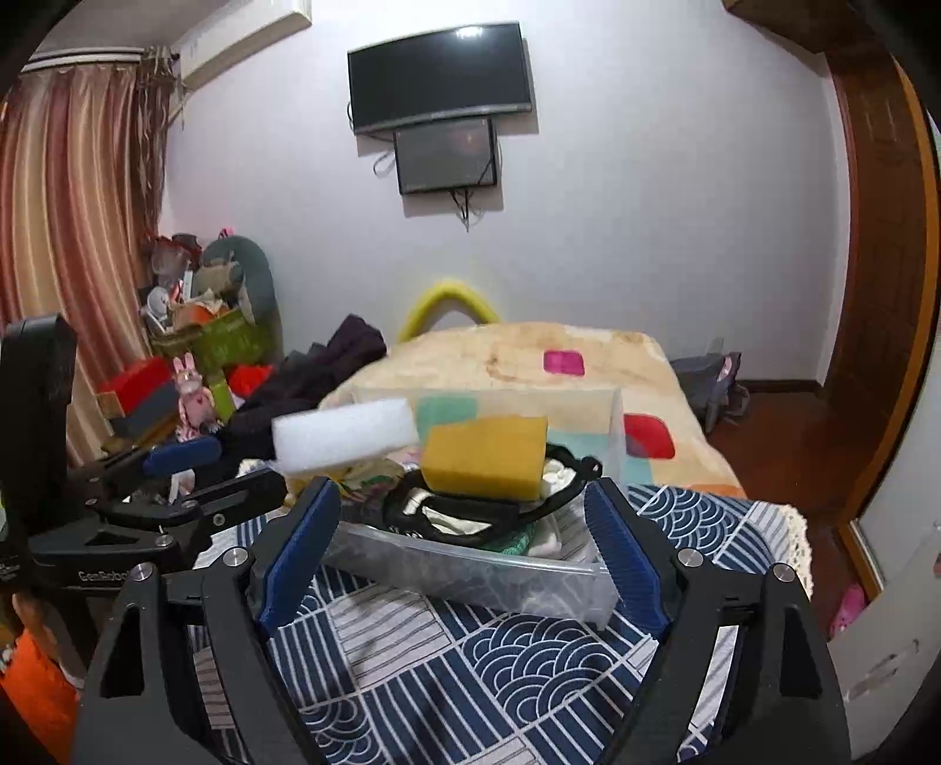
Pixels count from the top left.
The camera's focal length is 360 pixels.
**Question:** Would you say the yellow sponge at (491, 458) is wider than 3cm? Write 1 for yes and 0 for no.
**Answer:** 1

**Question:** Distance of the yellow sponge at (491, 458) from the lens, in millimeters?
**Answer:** The depth is 189mm.

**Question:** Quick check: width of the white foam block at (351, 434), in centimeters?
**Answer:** Probably around 3.1cm.

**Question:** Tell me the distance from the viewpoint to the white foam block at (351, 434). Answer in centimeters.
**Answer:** It's roughly 18.6cm from the lens.

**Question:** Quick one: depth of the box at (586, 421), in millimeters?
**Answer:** Depth: 282mm.

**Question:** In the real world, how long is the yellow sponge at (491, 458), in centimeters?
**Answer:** Probably 6.7cm.

